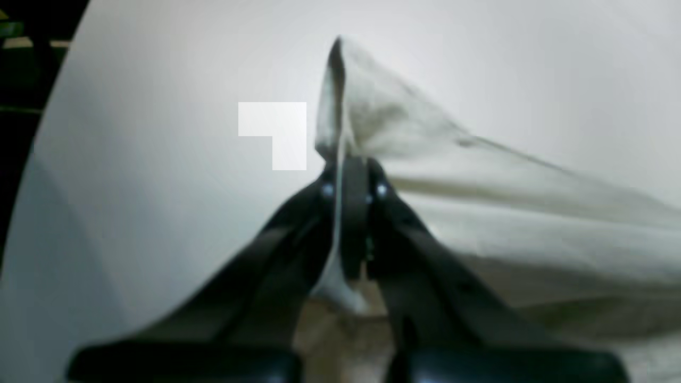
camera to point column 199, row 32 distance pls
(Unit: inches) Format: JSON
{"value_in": 9.2}
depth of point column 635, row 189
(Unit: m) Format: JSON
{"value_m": 0.206}
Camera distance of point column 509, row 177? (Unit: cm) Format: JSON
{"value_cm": 20.1}
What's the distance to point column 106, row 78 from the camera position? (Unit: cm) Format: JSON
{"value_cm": 22.4}
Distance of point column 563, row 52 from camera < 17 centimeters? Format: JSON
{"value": false}
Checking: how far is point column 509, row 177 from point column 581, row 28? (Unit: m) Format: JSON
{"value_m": 0.154}
